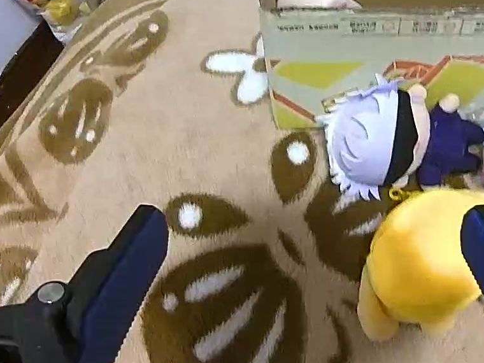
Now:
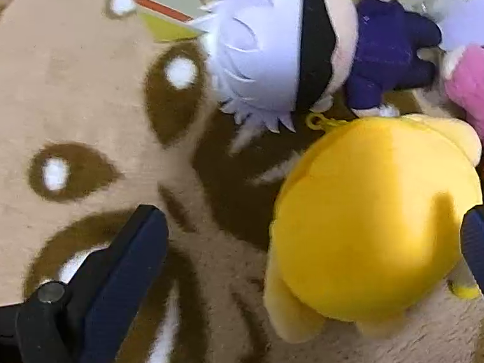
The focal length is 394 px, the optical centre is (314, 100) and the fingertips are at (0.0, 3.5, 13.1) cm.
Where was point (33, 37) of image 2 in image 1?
[163, 108]
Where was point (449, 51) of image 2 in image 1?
out of view
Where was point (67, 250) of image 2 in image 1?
[196, 273]
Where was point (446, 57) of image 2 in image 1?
out of view
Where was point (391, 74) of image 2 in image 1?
[449, 162]
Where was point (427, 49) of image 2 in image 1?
[475, 146]
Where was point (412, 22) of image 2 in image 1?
[466, 127]
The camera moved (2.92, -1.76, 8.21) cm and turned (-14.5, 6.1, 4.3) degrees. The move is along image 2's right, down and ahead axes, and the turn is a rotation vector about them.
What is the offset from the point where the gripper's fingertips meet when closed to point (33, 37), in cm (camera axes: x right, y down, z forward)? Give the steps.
In image 1: (163, 108)
Lens distortion: too large to triangulate
Depth: about 21.9 cm
Right of the camera: about -19.5 cm
Down from the camera: about -4.4 cm
Offset = (right, down, depth) - fingertips = (-19.5, -4.4, 21.9) - (0.0, 3.5, 13.1) = (-19.5, -7.9, 8.8) cm
Between the fingers? no
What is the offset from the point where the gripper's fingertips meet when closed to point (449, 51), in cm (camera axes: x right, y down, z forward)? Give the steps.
In image 1: out of view, so can't triangulate
Depth: about 17.6 cm
Right of the camera: about 6.3 cm
Down from the camera: about -2.3 cm
Offset = (right, down, depth) - fingertips = (6.3, -2.3, 17.6) - (0.0, 3.5, 13.1) = (6.3, -5.8, 4.5) cm
Between the fingers? no
